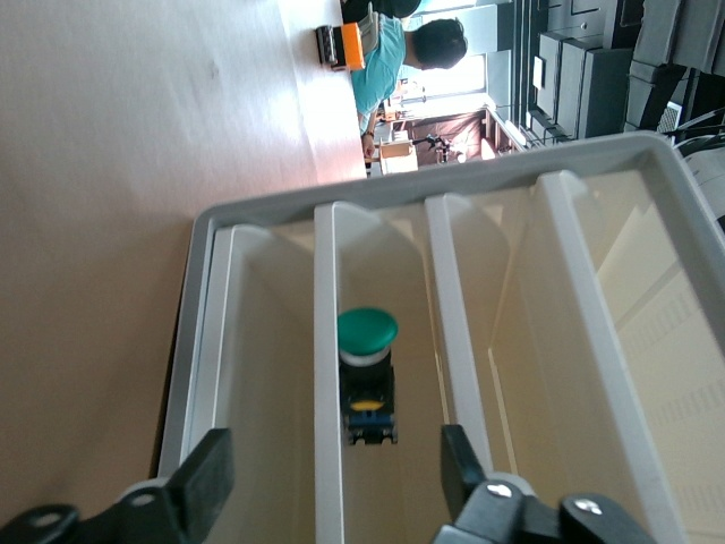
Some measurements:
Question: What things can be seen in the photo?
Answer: Divided bin, green-topped black button, gripper fingers, table, person, orange and black object

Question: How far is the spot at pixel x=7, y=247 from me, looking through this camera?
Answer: 5.8 inches from the camera.

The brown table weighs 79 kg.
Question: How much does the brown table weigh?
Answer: 79 kg

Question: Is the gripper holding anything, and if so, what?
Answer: No, nothing

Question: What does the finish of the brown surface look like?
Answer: It looks plain and smooth, with a slight shine where light reflects off it.

